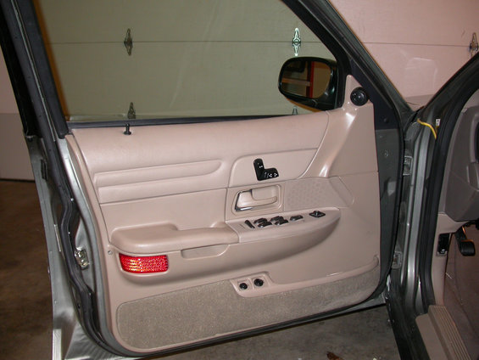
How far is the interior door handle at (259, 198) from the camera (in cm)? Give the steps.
Endpoints: (235, 202), (279, 193)
Physical size ≈ 13.4 cm
Size in pixels = √((279 - 235)² + (202 - 193)²) = 45 px
Focal length ≈ 530 px
Depth = focal length · physical size / size in pixels = 530 · 13.4 / 45 = 157.8 cm
